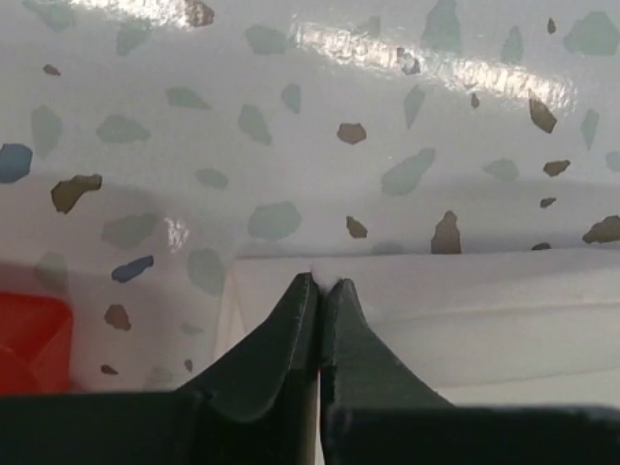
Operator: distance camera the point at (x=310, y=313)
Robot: I'd estimate 4.5 in.
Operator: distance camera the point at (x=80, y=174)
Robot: I'd estimate 7.4 in.
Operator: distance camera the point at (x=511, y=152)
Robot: I'd estimate 7.6 in.
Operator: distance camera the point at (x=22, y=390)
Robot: I'd estimate 5.1 in.
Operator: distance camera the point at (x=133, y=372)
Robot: I'd estimate 8.3 in.
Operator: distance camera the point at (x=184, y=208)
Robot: I'd estimate 7.6 in.
